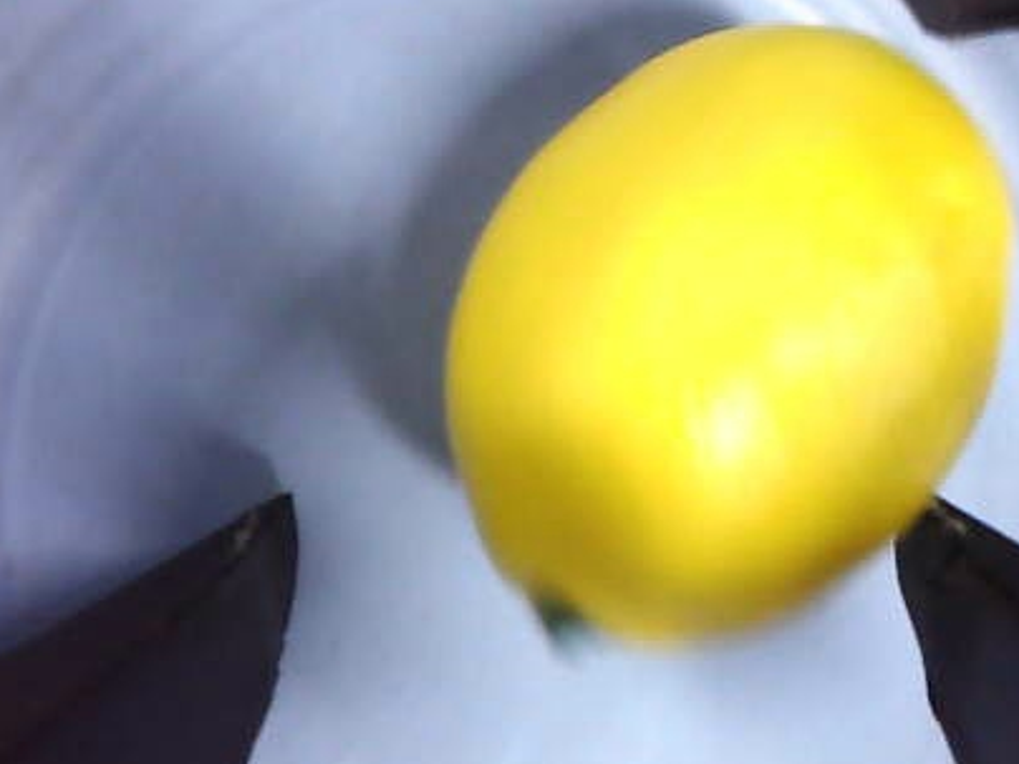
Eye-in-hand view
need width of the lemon 0.062m
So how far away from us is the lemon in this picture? 0.099m
